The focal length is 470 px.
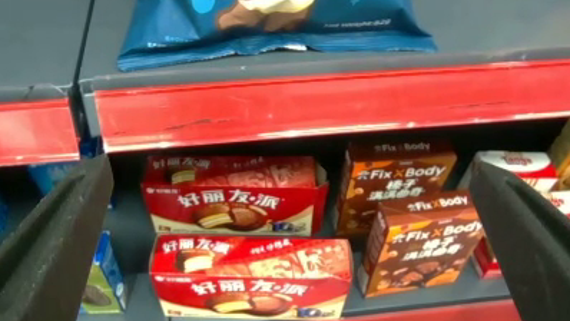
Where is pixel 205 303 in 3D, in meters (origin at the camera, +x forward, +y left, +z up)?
(0.649, 0.113, -0.201)

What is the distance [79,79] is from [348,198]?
46.7 centimetres

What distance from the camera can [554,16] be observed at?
0.395 m

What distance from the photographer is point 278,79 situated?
1.054 feet

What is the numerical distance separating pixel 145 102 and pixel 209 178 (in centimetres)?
38.2

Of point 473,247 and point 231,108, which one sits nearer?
point 231,108

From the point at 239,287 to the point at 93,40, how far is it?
402mm

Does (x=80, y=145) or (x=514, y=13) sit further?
(x=514, y=13)

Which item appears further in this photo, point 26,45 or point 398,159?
point 398,159

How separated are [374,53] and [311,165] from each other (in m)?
0.380

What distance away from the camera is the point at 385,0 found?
1.038ft

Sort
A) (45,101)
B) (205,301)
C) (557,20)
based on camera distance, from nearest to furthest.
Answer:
(45,101) → (557,20) → (205,301)

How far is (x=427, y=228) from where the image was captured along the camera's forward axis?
2.123 ft

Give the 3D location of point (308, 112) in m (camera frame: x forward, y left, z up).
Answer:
(0.332, -0.016, 0.033)

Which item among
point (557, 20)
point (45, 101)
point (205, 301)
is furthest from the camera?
point (205, 301)

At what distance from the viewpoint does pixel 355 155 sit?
664 mm

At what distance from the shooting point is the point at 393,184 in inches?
27.19

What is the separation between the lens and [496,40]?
1.205ft

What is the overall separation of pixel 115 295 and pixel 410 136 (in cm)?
47.9

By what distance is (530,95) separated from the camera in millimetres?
370

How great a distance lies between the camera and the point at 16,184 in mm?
724

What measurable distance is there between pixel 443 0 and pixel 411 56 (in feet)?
0.304

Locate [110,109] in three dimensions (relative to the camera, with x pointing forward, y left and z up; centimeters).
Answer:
(30.4, 11.4, 3.3)
